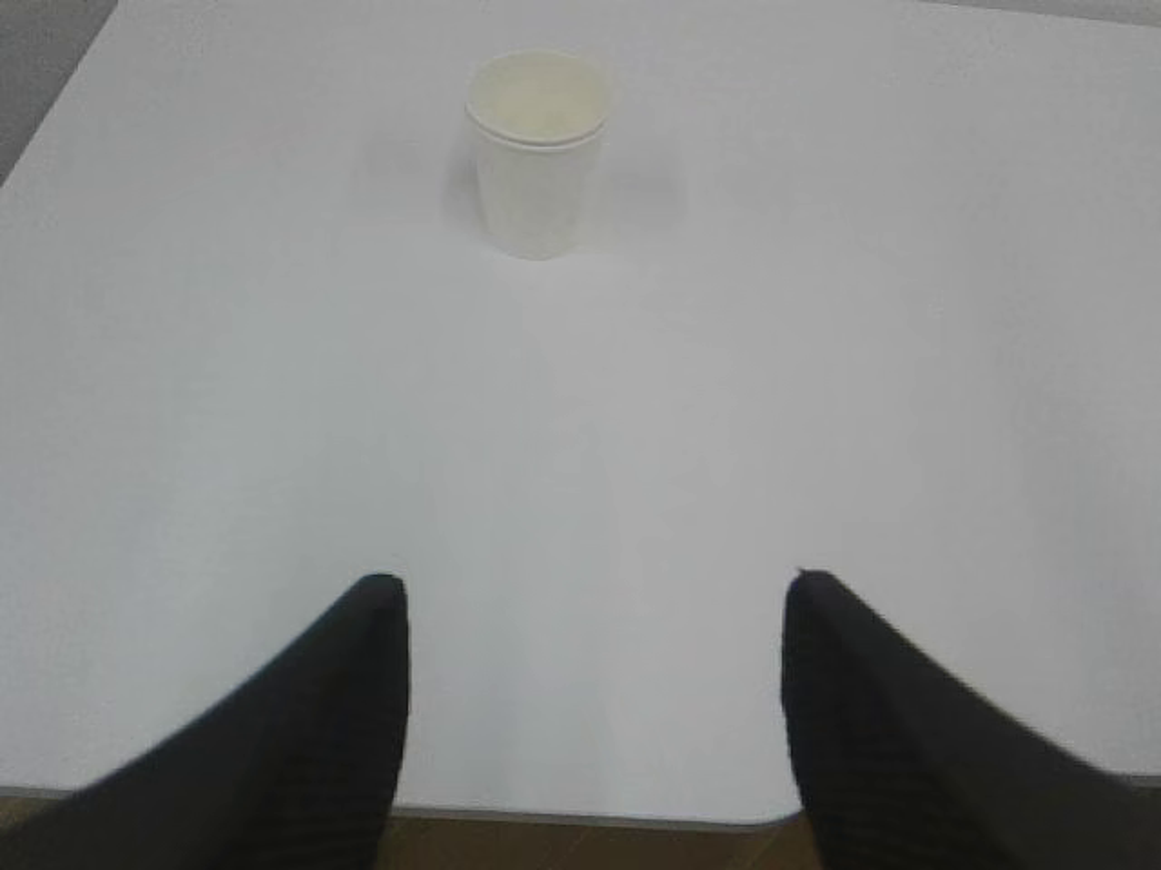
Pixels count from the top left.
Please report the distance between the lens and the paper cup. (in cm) 46.8 centimetres
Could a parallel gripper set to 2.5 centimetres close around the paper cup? no
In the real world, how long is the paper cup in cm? 10.3 centimetres
